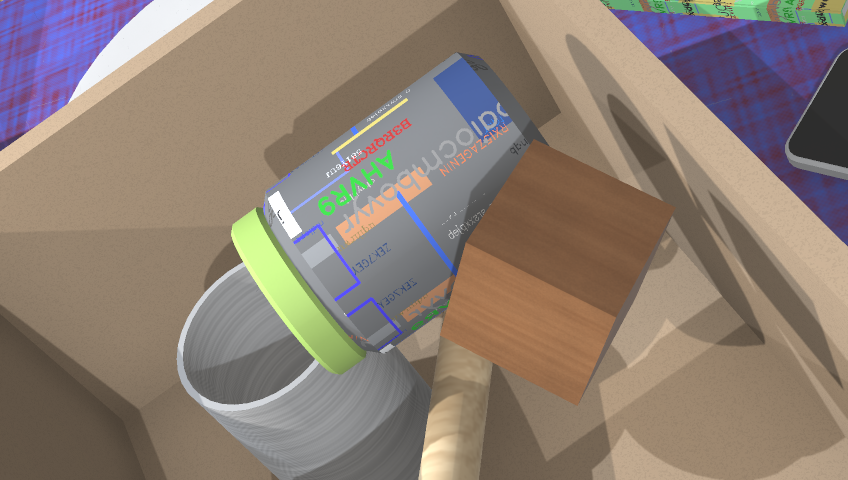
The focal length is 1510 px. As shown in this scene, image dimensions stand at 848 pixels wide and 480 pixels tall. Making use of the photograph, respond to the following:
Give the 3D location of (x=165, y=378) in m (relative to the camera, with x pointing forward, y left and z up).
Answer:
(0.769, 0.132, -0.071)

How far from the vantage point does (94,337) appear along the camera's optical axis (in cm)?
73.3

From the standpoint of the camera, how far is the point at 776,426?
2.018 ft

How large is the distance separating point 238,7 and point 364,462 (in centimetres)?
20.4

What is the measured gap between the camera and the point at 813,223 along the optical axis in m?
0.460

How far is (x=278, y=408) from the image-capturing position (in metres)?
0.605

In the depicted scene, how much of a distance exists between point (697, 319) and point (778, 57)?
6.01 inches

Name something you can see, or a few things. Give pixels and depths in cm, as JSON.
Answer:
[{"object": "jar", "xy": [385, 213], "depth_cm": 53.9}]

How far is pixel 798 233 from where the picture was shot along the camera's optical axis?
0.460 m

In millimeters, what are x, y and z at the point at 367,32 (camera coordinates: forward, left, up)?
(690, 26, 95)

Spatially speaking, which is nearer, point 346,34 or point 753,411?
point 753,411

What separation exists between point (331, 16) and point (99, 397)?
0.760 ft

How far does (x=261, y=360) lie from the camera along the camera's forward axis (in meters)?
0.687

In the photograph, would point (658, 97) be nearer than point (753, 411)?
Yes

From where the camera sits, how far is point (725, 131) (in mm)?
496

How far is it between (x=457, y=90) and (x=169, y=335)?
0.269 metres

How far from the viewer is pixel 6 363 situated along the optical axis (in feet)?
2.178

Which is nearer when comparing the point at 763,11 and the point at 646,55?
the point at 646,55
